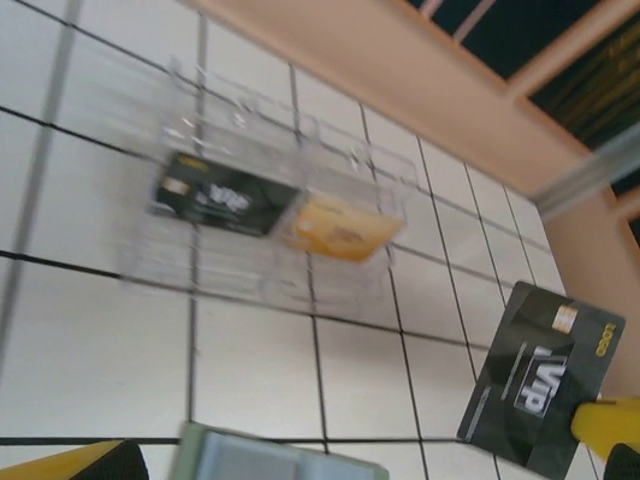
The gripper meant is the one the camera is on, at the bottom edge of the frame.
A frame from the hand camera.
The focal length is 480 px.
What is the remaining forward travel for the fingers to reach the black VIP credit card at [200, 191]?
Around 0.224 m forward.
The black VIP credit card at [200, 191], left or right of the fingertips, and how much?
My estimate is 0.108 m to the left.
